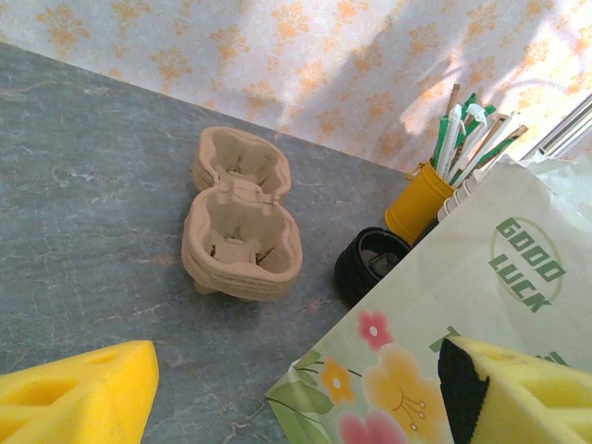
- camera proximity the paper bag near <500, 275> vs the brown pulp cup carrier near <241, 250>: paper bag
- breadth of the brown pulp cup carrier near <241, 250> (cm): 10.1
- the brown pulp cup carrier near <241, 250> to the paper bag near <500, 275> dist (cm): 25.4
